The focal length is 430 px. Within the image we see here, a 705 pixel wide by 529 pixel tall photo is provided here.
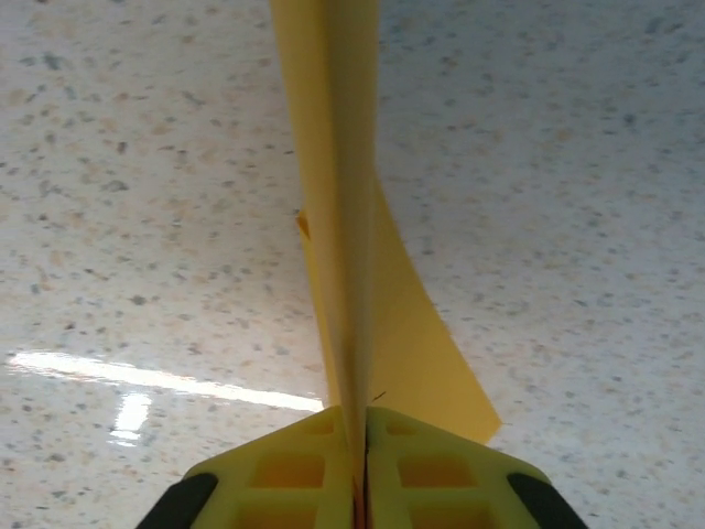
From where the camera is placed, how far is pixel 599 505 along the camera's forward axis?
0.184 metres

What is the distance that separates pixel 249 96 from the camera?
134 mm

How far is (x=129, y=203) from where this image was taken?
0.442ft

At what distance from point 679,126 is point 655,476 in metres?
0.146

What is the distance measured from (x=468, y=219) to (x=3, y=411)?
0.169 meters

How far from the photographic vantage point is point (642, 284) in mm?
167

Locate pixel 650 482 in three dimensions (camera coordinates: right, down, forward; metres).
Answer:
(0.129, 0.093, 0.186)

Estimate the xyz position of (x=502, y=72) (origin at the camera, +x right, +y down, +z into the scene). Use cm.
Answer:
(5.0, -6.6, 14.4)

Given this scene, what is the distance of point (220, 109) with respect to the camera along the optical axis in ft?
0.438

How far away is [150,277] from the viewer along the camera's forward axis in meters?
0.140

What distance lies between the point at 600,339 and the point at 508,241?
58mm

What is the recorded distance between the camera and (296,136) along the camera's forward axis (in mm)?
120

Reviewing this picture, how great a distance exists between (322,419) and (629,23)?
0.542 ft

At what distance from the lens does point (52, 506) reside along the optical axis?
0.148 meters

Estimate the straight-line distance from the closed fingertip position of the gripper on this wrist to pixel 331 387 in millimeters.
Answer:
64

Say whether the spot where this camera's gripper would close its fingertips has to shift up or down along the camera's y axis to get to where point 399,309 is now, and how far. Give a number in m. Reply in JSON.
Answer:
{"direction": "up", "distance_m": 0.020}

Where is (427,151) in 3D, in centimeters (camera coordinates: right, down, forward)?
(2.5, -4.0, 14.5)

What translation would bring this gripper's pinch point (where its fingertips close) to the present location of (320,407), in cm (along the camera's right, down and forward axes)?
(-1.4, 1.6, 6.3)

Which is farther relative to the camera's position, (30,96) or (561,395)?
(561,395)

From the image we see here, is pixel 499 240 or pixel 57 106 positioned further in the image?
pixel 499 240

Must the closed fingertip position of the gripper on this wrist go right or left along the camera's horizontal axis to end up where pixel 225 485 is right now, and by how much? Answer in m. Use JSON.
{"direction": "left", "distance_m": 0.020}

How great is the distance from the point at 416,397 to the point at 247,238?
0.279 feet

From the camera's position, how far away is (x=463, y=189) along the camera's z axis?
149 millimetres

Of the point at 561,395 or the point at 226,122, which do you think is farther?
the point at 561,395

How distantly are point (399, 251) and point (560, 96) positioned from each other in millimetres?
78
